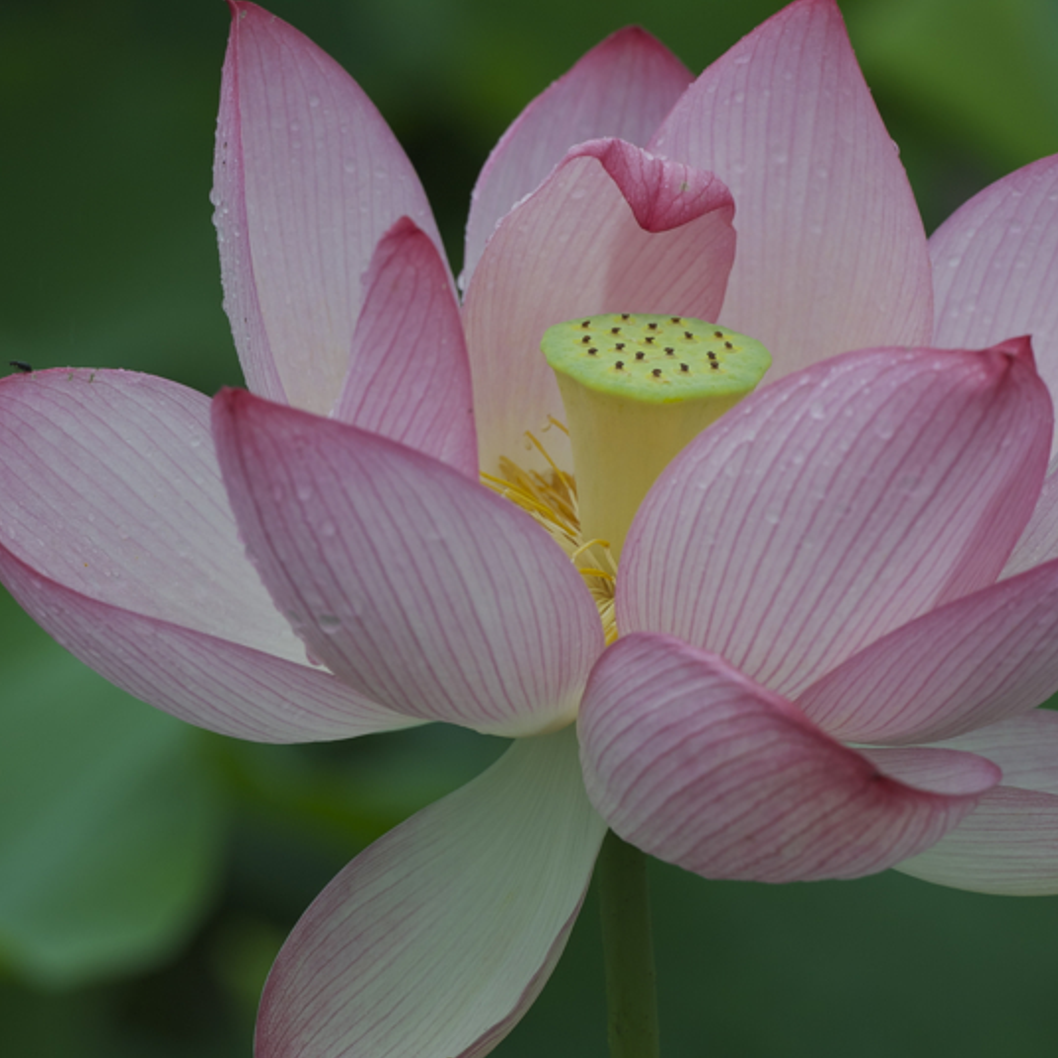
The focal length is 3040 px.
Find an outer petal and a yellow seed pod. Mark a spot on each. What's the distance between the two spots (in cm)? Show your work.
Outer petal: pixel (133, 549), depth ≈ 42.8 cm
Yellow seed pod: pixel (642, 401), depth ≈ 43.3 cm
Gap across the image ≈ 7.5 cm
Depth gap = 43.3 - 42.8 = 0.5 cm
Distance = sqrt(gap across the image^2 + depth gap^2) = sqrt(7.5^2 + 0.5^2) = 7.5 cm
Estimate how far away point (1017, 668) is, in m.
0.39
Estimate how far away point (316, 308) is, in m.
0.46
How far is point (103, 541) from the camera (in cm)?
42.5
